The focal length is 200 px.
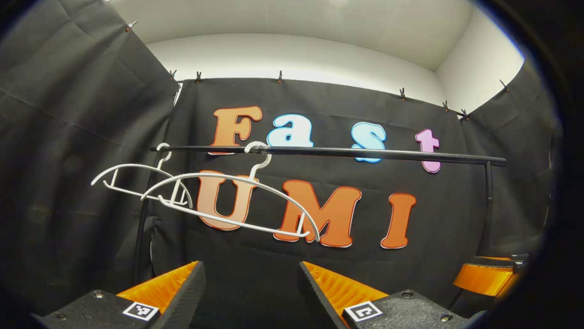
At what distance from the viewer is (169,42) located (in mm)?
1616

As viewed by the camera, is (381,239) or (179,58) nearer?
(381,239)

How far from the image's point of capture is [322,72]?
1.644 meters

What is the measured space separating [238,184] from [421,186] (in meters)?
0.859

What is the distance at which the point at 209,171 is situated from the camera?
0.885 meters

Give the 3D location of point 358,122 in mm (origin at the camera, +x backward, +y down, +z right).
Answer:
(-916, -228, 327)

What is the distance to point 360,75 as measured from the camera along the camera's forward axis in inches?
64.21

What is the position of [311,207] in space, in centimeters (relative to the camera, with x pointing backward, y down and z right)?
(-78.9, 19.7, 8.2)

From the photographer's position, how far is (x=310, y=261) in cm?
74.9

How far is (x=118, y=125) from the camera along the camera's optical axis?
0.609m

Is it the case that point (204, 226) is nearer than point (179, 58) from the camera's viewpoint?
Yes

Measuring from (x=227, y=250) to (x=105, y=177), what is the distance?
0.652 m

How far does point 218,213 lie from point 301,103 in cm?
72.3

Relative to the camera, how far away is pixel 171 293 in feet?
0.276

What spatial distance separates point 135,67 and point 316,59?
1538 millimetres

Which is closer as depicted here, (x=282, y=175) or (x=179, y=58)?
(x=282, y=175)

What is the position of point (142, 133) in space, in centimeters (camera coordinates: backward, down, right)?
(-78.0, -18.5, -73.7)

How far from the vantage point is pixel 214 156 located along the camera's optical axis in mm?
903

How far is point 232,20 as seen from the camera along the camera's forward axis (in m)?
1.523

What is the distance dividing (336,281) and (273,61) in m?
1.997

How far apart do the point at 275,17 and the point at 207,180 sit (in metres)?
1.957
